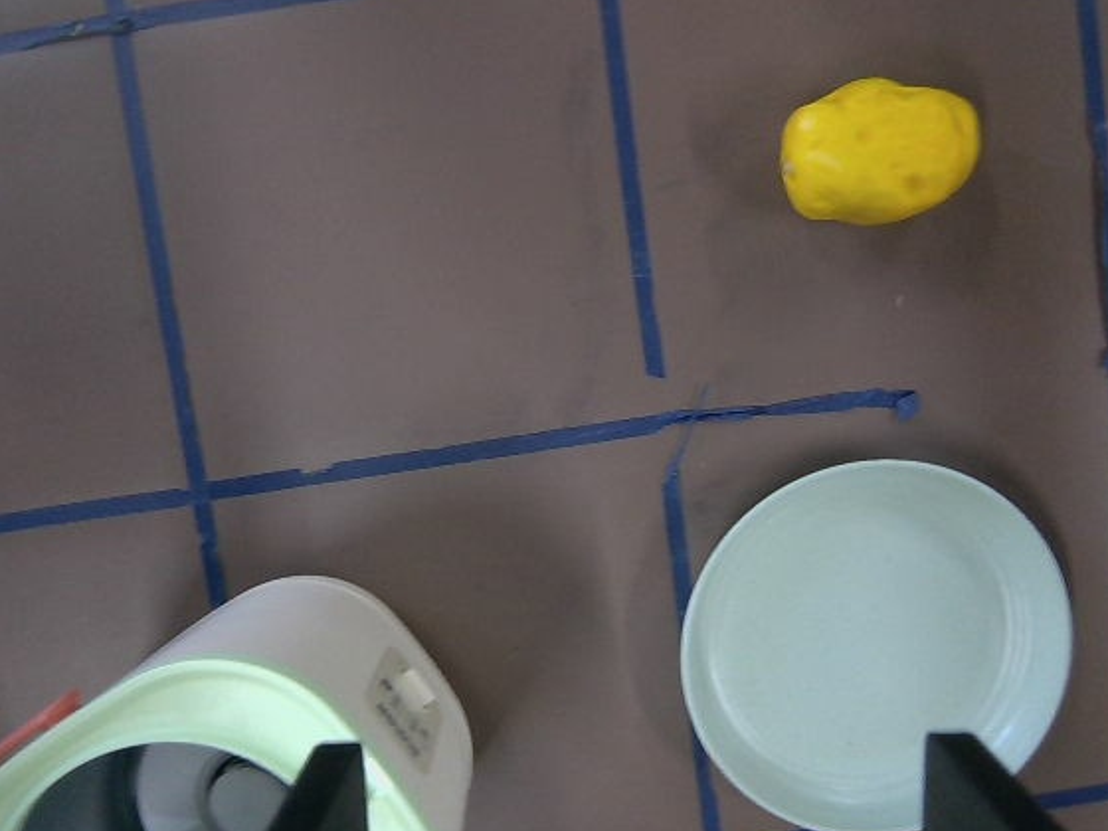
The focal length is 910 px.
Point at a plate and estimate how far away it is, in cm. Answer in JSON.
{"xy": [879, 608], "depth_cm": 47.4}
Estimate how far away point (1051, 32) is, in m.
0.450
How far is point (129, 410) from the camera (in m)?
0.470
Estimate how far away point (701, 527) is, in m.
0.477
